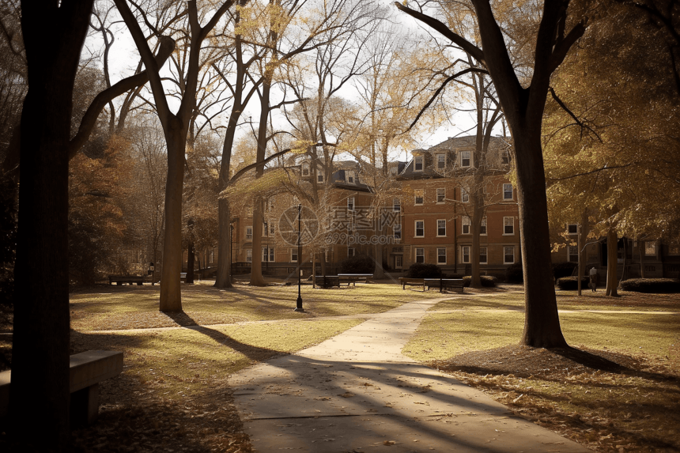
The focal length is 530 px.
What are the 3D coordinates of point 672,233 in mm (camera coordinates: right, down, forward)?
(14467, 310, 23172)

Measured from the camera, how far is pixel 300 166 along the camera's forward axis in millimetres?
28734

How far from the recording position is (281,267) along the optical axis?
57.8 m

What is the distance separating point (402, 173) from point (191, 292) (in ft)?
111

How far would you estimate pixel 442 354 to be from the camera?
1044 cm

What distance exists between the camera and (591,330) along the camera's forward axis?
47.2 ft

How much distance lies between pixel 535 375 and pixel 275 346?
5.49 meters

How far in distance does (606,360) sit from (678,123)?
6.66 m

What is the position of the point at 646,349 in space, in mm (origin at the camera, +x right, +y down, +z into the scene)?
(6419, 2584, 11156)

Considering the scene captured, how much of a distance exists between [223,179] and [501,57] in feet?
70.1

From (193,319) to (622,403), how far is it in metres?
12.0

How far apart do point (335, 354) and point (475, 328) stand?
579cm

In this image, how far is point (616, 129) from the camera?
13.2 metres

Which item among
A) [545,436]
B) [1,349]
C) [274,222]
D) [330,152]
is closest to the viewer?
[545,436]

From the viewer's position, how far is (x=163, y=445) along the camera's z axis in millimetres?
4930

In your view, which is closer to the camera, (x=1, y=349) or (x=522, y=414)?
(x=522, y=414)

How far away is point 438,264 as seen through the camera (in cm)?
5516

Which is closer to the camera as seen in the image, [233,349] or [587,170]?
[233,349]

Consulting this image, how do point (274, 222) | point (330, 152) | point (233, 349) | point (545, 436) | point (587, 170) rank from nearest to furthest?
point (545, 436) → point (233, 349) → point (587, 170) → point (330, 152) → point (274, 222)

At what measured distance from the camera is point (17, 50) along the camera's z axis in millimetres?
17281

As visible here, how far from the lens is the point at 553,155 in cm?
1716

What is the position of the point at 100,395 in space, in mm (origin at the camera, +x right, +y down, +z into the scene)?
(-3114, 2203, 6934)
